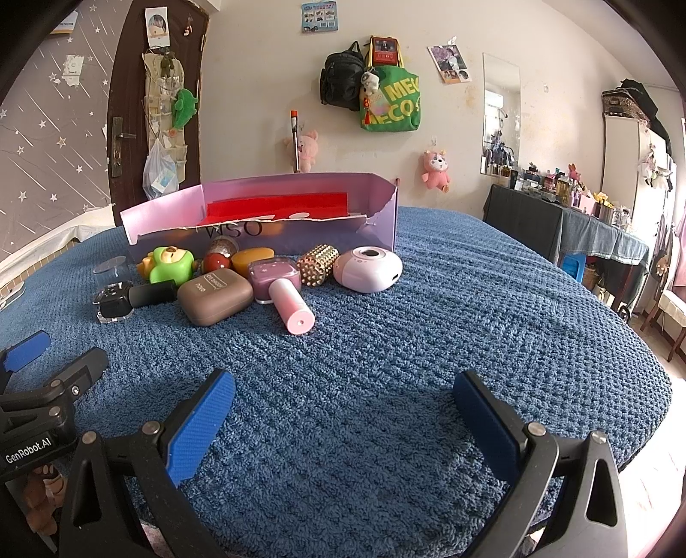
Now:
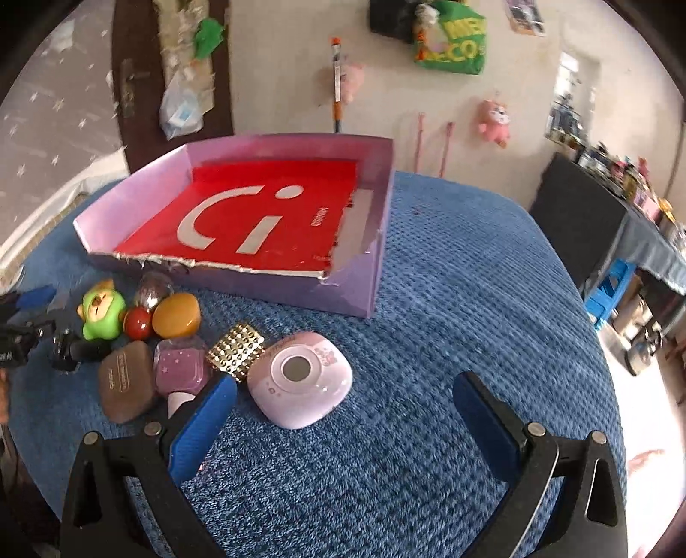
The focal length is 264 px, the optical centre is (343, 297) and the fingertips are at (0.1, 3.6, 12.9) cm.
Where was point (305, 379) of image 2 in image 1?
[378, 255]
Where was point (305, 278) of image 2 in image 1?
[356, 218]
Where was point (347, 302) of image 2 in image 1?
[379, 240]
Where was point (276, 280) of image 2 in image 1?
[335, 224]
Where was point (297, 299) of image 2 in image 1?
[345, 244]
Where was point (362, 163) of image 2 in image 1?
[350, 192]
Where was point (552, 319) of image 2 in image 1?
[509, 253]
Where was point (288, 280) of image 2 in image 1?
[344, 223]
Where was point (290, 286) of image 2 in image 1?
[343, 229]
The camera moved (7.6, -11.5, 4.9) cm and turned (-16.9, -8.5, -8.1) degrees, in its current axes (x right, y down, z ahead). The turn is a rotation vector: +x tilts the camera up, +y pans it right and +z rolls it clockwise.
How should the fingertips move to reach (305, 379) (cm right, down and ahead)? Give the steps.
Same point in image 1: (378, 255)
Lens distortion: small
Corrected for the turn = (378, 255) rotated by (16.9, 8.5, 8.1) degrees = (437, 175)
Parallax in y = 175 − 379 = -204 px
Pixels from centre = 175 − 297 = -122 px
Depth = (focal length × move down − pixels from centre × move ahead) ÷ parallax = (264 × (-11.5) − (-122) × 4.9) ÷ (-204) = (-3036 − (-597.8)) ÷ (-204) = -2438.2 ÷ (-204) = 12.0 cm
Right of the camera ≈ -1.8 cm
Down from the camera ≈ 3.9 cm
From the fingertips = (right, down, depth) − fingertips = (-1.8, 3.9, 12.0) − (0.1, 3.6, 12.9) = (-1.9, 0.3, -0.9) cm
Would the fingertips close on that exact spot? yes
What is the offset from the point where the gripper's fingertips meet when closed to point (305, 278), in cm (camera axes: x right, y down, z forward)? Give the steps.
Same point in image 1: (356, 218)
Lens distortion: small
Corrected for the turn = (356, 218) rotated by (16.9, 8.5, 8.1) degrees = (420, 125)
Parallax in y = 125 − 278 = -153 px
Pixels from centre = 125 − 297 = -172 px
Depth = (focal length × move down − pixels from centre × move ahead) ÷ parallax = (264 × (-11.5) − (-172) × 4.9) ÷ (-153) = (-3036 − (-842.8)) ÷ (-153) = -2193.2 ÷ (-153) = 14.3 cm
Right of the camera = (x − centre x) × depth ÷ focal length = (305 − 343) × 14.3 ÷ 264 = -2.1 cm
Down from the camera = (y − centre y) × depth ÷ focal length = (278 − 297) × 14.3 ÷ 264 = -1.0 cm
From the fingertips = (right, down, depth) − fingertips = (-2.1, -1.0, 14.3) − (0.1, 3.6, 12.9) = (-2.2, -4.6, 1.4) cm
Would the fingertips close on that exact spot? no
